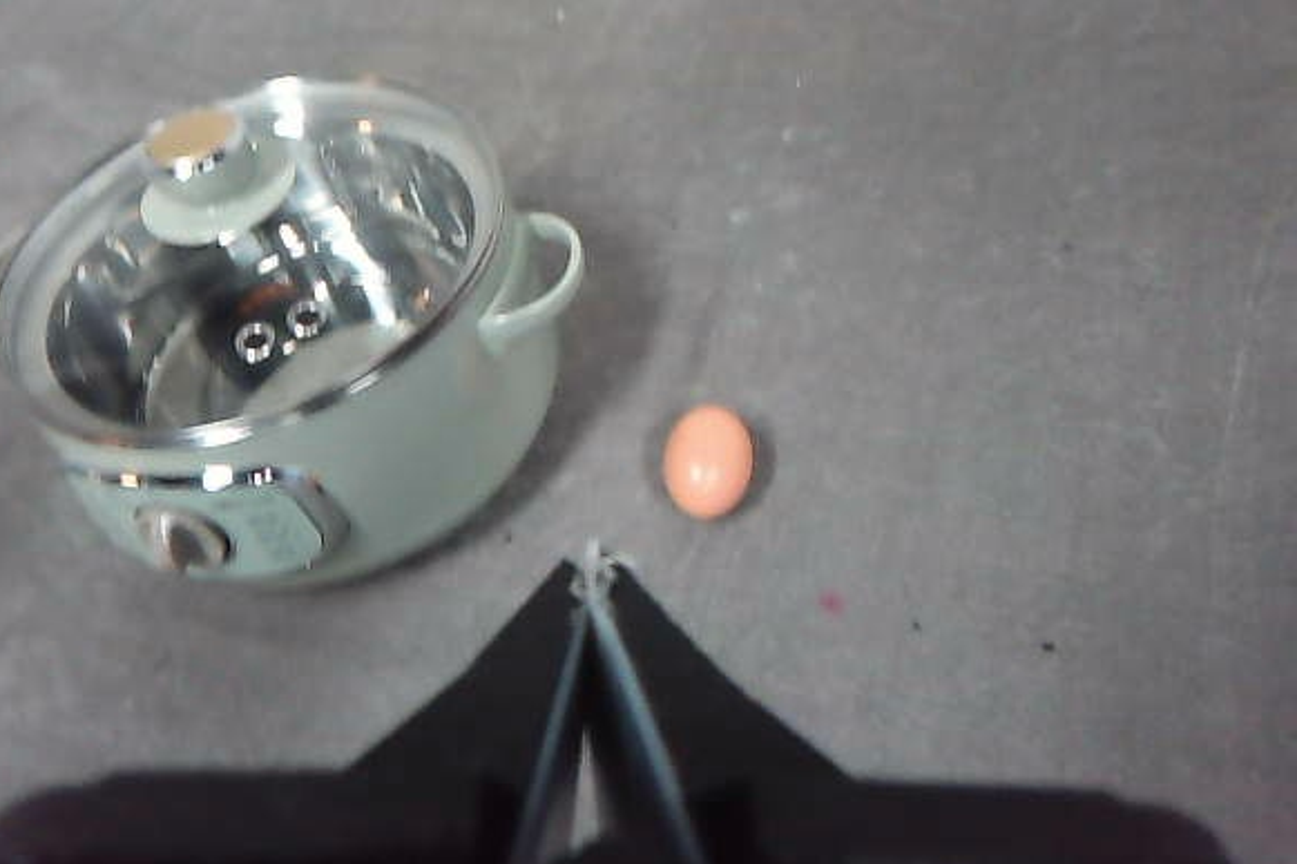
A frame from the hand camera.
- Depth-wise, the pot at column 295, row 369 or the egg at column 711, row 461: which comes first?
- The egg
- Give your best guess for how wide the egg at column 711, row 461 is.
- 4.4 cm
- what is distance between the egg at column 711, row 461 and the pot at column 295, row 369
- 24.0 cm
